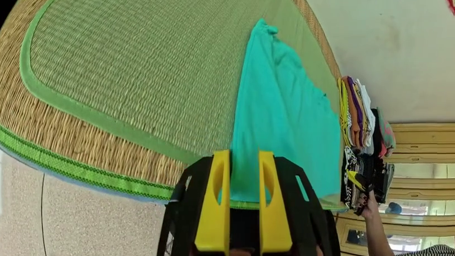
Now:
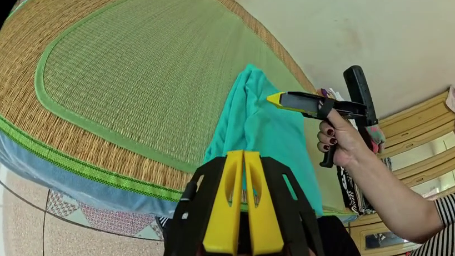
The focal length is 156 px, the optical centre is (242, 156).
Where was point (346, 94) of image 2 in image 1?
[372, 90]
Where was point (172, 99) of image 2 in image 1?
[197, 76]
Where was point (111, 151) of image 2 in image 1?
[119, 148]
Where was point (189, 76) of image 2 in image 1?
[220, 46]
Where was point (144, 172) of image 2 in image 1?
[159, 173]
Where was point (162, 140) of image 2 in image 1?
[182, 132]
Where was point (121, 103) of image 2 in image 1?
[131, 81]
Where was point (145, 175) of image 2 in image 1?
[161, 176]
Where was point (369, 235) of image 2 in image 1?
[352, 230]
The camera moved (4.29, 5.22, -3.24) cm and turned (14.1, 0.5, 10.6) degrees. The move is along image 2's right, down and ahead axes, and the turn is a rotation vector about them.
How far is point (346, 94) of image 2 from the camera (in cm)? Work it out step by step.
Match in image 1: (372, 90)
Lens distortion: too large to triangulate
Depth by eye ≈ 125.0 cm
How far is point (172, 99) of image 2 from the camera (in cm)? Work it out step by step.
Match in image 1: (197, 76)
Lens distortion: too large to triangulate
Depth by eye ≈ 24.3 cm
